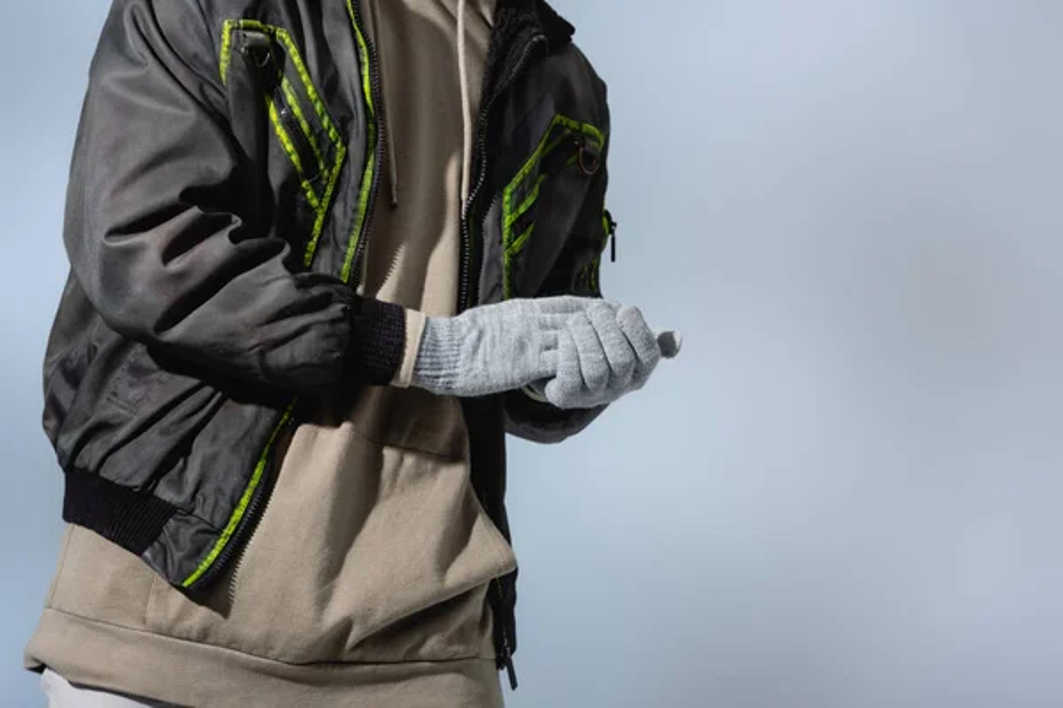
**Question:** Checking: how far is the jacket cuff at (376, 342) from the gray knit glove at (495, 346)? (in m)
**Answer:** 0.12 m

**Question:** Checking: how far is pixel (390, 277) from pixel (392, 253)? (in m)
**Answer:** 0.03 m

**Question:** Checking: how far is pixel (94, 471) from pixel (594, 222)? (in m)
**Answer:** 0.73 m

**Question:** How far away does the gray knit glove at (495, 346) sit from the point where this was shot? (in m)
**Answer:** 2.34 m

